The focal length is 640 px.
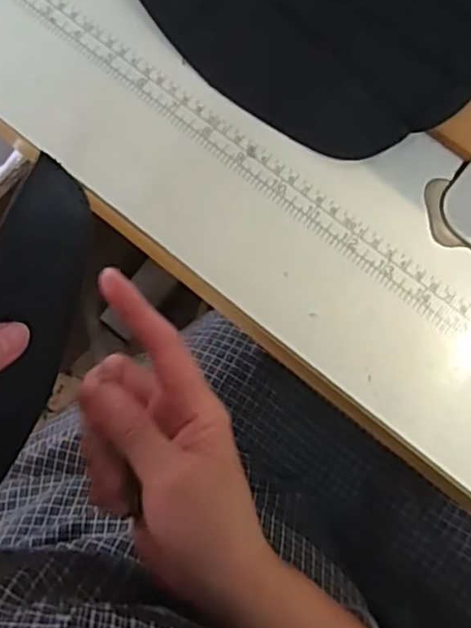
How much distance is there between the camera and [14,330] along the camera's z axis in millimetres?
289

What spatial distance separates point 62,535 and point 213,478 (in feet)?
0.535

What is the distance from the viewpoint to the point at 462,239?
14.89 inches

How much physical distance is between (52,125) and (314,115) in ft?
0.505

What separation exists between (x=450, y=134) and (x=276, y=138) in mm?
102

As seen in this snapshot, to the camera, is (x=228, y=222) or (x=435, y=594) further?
(x=435, y=594)

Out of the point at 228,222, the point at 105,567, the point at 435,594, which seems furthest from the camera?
the point at 435,594

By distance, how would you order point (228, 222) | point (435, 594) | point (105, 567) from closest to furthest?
point (105, 567) → point (228, 222) → point (435, 594)

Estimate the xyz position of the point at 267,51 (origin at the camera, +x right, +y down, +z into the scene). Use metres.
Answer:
(0.018, -0.152, 0.360)

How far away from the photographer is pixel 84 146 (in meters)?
0.361

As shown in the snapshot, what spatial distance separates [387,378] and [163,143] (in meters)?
0.184

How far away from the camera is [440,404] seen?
0.367 m

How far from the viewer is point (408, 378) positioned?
0.366 meters

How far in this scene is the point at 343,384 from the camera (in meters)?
0.359

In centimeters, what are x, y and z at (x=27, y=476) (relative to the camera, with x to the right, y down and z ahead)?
(-15.7, 12.0, 47.6)

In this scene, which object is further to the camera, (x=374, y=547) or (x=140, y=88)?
(x=374, y=547)

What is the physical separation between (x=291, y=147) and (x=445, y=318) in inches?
5.11

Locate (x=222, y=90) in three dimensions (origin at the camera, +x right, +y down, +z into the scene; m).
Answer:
(-0.009, -0.134, 0.372)

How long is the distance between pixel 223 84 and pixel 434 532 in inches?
14.89

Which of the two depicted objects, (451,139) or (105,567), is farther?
(451,139)

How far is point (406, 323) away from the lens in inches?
14.48

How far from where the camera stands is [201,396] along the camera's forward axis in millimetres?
317

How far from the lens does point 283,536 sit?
1.475 ft
